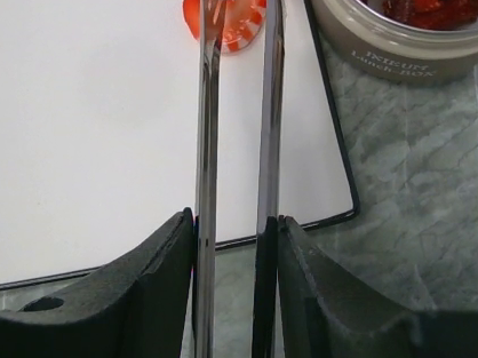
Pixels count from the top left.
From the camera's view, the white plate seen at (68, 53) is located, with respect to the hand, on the left.
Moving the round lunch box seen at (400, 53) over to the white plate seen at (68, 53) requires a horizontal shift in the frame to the left.
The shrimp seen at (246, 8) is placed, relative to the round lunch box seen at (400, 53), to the left in this shot.
